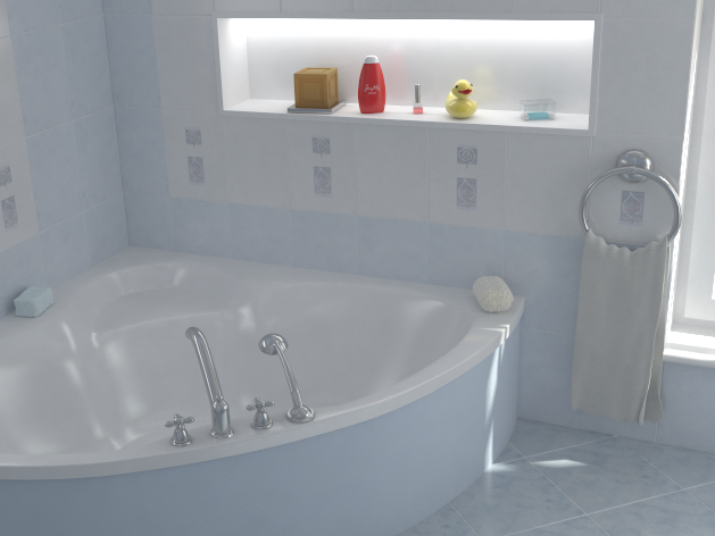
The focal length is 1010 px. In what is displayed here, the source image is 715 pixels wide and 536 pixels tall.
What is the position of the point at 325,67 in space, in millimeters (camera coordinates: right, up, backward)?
(-111, 691, -3475)

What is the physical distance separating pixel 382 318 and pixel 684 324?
97 cm

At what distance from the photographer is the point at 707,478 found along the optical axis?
3131 mm

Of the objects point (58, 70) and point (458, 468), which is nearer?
point (458, 468)

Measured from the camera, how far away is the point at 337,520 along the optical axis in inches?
107

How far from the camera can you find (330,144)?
340 centimetres

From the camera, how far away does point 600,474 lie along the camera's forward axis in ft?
10.4

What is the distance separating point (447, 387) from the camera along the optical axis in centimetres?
287

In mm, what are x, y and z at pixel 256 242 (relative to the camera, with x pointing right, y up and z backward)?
(-368, 93, -3650)

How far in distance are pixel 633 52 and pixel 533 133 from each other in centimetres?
37

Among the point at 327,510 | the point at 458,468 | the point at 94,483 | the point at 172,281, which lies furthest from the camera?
the point at 172,281

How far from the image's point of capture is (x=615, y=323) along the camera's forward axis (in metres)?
3.17

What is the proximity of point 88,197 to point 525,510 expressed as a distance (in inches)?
73.2

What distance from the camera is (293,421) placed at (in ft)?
8.46

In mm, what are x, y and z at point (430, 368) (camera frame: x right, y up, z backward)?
(202, -282, -2854)

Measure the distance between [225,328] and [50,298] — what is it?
1.98 ft

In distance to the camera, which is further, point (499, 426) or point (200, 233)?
point (200, 233)

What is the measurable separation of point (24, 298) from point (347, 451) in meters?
1.27

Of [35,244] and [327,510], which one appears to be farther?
[35,244]

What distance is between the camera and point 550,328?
3.33m

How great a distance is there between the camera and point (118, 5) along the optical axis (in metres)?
3.53

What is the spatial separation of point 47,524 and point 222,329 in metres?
1.14

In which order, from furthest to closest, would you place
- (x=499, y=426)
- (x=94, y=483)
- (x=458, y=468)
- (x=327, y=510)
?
(x=499, y=426)
(x=458, y=468)
(x=327, y=510)
(x=94, y=483)
